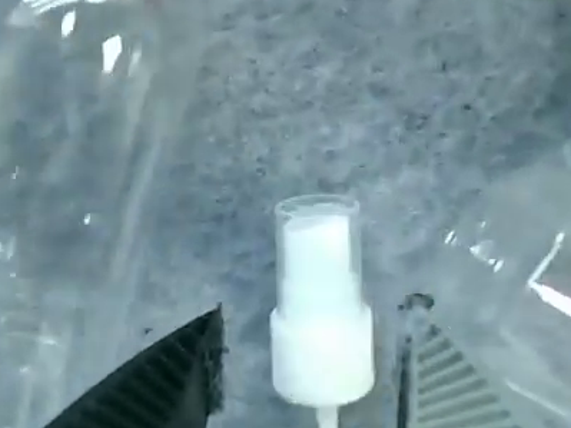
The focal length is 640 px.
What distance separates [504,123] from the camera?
139 millimetres

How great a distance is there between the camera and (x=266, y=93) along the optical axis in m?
0.136

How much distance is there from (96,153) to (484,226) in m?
0.086

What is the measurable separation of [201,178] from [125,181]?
17mm

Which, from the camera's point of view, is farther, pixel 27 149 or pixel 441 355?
pixel 27 149

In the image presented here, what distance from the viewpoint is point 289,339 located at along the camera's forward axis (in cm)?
13.6

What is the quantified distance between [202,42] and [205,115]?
0.048 ft

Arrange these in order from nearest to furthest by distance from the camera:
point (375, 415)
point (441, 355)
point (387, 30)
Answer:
point (441, 355)
point (387, 30)
point (375, 415)

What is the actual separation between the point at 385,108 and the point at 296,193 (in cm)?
2.6

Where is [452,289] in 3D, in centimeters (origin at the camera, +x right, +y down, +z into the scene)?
(3.8, 1.7, 14.8)

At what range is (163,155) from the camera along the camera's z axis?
0.139m

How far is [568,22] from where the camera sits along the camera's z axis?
133 millimetres

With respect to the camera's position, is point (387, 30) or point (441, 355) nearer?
point (441, 355)

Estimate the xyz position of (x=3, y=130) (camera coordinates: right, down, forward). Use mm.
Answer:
(-60, -18, 136)

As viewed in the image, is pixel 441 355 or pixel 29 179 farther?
pixel 29 179

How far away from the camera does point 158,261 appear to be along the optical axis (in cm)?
14.5

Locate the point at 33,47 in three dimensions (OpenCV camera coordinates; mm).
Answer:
(-52, -34, 131)

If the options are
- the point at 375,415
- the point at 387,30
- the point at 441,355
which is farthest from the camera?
the point at 375,415

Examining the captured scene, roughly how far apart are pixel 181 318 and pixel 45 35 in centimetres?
6.8

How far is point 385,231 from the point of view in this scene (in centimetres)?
14.5

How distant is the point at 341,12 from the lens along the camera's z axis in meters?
0.132

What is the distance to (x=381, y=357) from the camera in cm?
15.3

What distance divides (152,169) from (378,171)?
4.9cm
